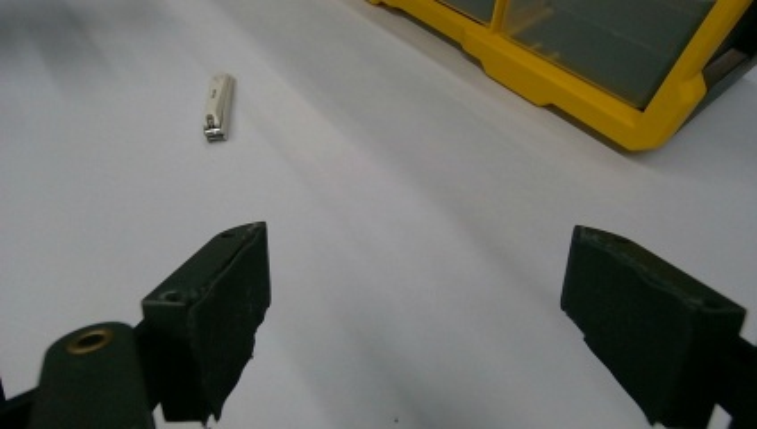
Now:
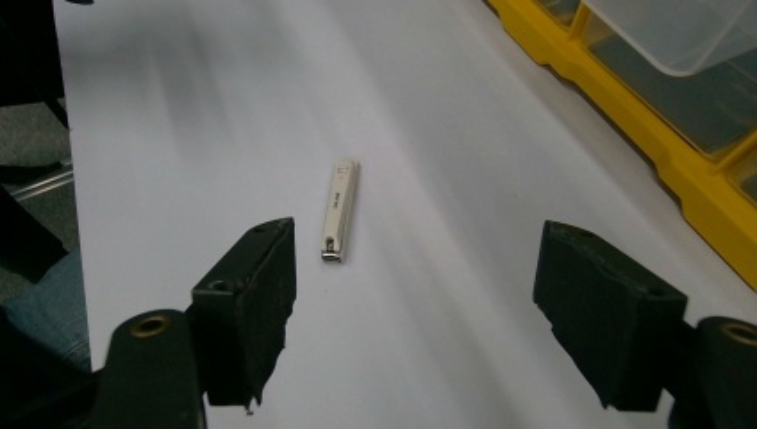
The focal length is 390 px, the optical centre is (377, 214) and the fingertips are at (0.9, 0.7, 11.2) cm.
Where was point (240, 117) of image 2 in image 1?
[122, 63]
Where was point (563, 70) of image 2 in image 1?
[391, 2]
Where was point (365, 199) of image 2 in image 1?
[242, 99]
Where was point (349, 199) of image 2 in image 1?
[225, 95]
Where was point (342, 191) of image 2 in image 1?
[218, 89]
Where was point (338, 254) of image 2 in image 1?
[218, 128]
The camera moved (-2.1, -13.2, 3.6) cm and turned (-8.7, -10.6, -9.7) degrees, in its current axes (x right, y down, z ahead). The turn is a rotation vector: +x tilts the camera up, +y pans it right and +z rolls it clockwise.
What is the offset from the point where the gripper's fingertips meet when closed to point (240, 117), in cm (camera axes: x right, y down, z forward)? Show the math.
Same point in image 1: (122, 63)
Lens distortion: small
Without the rotation = (122, 63) rotated by (8.7, 10.6, 9.7) degrees = (232, -27)
Parallax in y = -27 − 117 = -144 px
Pixels from centre = -27 − 214 = -241 px
Depth = (focal length × move down − pixels from centre × move ahead) ÷ parallax = (390 × (-13.2) − (-241) × 3.6) ÷ (-144) = (-5148 − (-867.6)) ÷ (-144) = -4280.4 ÷ (-144) = 29.7 cm
Right of the camera ≈ -10.6 cm
Down from the camera ≈ -7.4 cm
From the fingertips = (right, down, depth) − fingertips = (-10.6, -7.4, 29.7) − (0.9, 0.7, 11.2) = (-11.5, -8.1, 18.5) cm
Between the fingers? no
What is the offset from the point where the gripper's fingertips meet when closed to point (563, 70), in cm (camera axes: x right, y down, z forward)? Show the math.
Same point in image 1: (391, 2)
Lens distortion: small
Without the rotation = (391, 2) rotated by (8.7, 10.6, 9.7) degrees = (516, -79)
Parallax in y = -79 − 70 = -149 px
Pixels from centre = -79 − 214 = -293 px
Depth = (focal length × move down − pixels from centre × move ahead) ÷ parallax = (390 × (-13.2) − (-293) × 3.6) ÷ (-149) = (-5148 − (-1054.8)) ÷ (-149) = -4093.2 ÷ (-149) = 27.5 cm
Right of the camera = (x − centre x) × depth ÷ focal length = (563 − 377) × 27.5 ÷ 390 = 13.1 cm
Down from the camera = (y − centre y) × depth ÷ focal length = (70 − 214) × 27.5 ÷ 390 = -10.2 cm
From the fingertips = (right, down, depth) − fingertips = (13.1, -10.2, 27.5) − (0.9, 0.7, 11.2) = (12.2, -10.9, 16.3) cm
Between the fingers? no
